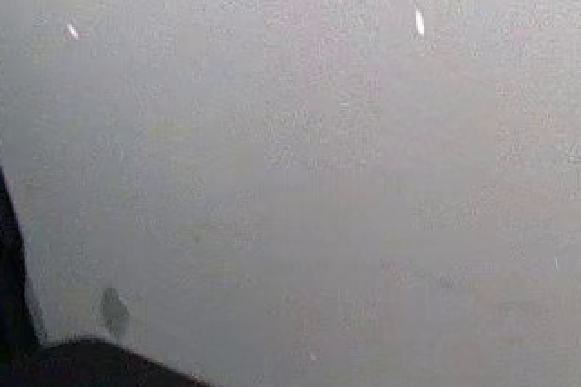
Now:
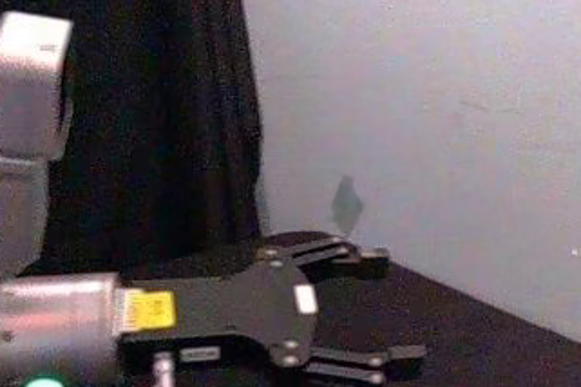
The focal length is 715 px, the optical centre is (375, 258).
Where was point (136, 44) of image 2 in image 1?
out of view
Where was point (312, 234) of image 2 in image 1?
[85, 339]
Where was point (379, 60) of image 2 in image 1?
[123, 179]
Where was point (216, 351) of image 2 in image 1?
out of view
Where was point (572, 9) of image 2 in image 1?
[277, 151]
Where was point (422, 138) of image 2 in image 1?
[172, 253]
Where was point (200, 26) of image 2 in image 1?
out of view
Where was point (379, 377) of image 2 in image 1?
out of view
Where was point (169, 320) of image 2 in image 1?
out of view
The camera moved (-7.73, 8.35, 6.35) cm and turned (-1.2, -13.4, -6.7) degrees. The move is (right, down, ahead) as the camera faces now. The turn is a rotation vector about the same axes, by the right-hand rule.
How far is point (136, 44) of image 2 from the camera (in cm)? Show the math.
Same point in image 1: out of view, so can't triangulate
Depth ~ 92.5 cm
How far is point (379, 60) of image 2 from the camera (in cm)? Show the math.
Same point in image 1: (123, 179)
Lens distortion: small
Without the rotation = (123, 179) rotated by (1.2, 13.4, 6.7) degrees = (310, 150)
Shift in y = 150 - 60 = 90 px
Pixels from centre = 150 - 258 = -108 px
Depth = (focal length * move down - pixels from centre * move ahead) / shift = (715 * 8.35 - (-108) * 6.35) / 90 = (5970.25 - (-685.8)) / 90 = 6656.05 / 90 = 74.0 cm
